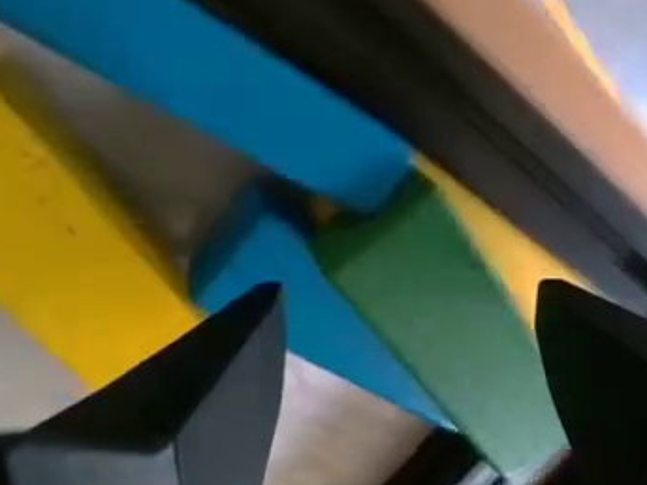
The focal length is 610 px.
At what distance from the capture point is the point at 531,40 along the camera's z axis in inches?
4.36

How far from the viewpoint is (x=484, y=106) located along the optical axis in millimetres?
109

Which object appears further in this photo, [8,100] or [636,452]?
[8,100]

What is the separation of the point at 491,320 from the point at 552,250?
0.020 metres

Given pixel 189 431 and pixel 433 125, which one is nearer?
pixel 189 431

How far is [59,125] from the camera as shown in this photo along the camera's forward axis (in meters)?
0.110

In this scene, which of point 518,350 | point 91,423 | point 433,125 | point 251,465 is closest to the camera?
point 91,423

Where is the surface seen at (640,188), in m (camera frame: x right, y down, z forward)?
(0.069, -0.012, 0.130)

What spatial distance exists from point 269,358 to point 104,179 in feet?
0.167

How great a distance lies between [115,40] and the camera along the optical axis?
0.087m

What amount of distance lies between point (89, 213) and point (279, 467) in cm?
8.9

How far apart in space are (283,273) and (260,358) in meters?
0.035

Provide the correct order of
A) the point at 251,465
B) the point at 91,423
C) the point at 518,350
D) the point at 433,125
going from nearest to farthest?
1. the point at 91,423
2. the point at 251,465
3. the point at 433,125
4. the point at 518,350

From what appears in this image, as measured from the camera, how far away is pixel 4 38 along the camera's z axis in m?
0.103

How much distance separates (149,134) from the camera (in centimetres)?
11.5

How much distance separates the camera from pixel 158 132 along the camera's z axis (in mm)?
115

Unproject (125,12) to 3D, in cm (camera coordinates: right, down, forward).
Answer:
(-2.8, -3.3, 8.6)

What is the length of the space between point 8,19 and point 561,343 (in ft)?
0.305

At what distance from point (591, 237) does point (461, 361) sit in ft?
0.129

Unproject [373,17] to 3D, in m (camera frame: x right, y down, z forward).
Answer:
(0.008, -0.036, 0.097)

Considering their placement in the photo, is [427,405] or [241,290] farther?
[427,405]

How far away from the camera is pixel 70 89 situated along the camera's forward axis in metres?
0.109

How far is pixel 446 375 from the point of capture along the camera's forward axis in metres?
0.125
